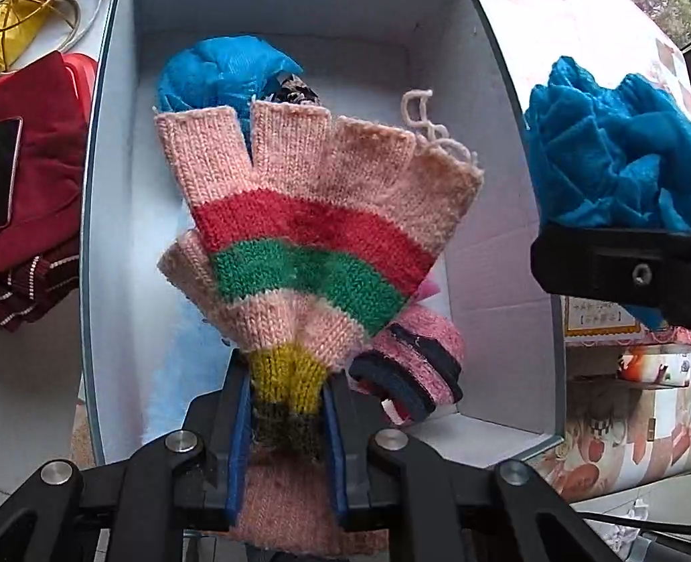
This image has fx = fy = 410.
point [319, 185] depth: 12 cm.
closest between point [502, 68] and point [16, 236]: Point [502, 68].
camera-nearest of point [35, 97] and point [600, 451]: Point [600, 451].
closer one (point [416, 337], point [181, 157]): Point [181, 157].
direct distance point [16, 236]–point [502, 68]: 52 cm.
